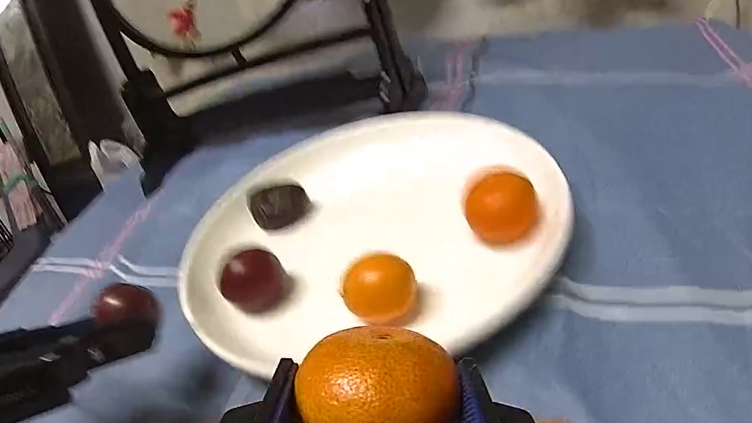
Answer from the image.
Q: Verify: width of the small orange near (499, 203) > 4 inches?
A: no
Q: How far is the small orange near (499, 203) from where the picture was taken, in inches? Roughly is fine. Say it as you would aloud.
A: ten inches
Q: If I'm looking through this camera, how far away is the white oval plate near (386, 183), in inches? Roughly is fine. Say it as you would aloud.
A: fourteen inches
